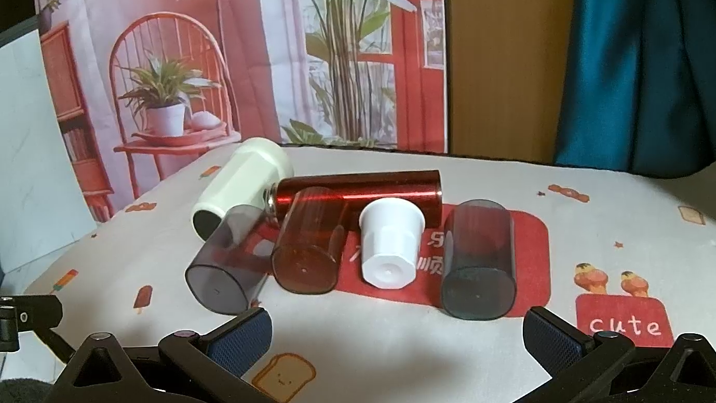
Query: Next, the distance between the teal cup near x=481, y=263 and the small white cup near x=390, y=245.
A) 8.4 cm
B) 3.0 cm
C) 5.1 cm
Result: A
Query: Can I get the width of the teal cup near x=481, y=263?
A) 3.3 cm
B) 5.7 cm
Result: B
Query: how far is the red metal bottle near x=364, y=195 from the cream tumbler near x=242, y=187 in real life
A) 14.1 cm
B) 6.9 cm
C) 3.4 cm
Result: A
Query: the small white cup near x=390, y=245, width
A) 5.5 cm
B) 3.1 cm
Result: A
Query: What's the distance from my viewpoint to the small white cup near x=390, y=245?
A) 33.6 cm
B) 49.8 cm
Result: A
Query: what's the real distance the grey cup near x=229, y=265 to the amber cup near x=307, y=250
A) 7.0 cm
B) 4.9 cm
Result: A
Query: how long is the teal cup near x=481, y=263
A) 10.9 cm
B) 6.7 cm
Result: A
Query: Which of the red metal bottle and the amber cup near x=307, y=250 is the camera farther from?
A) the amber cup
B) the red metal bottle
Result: B
